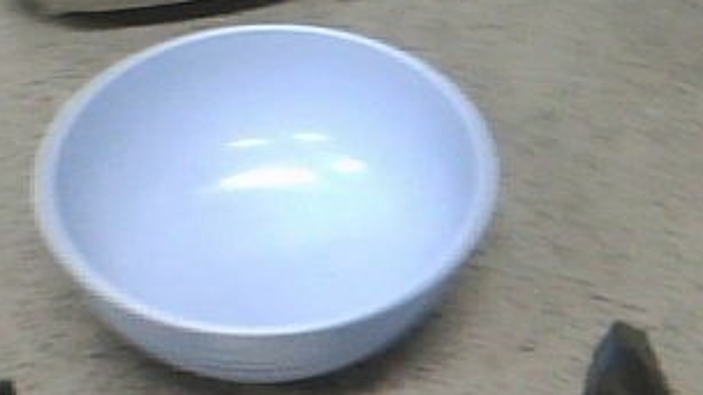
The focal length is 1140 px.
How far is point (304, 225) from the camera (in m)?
0.39
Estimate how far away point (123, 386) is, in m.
0.35
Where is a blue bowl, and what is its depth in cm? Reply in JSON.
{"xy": [262, 197], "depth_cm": 39.5}
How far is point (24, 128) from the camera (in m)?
0.43
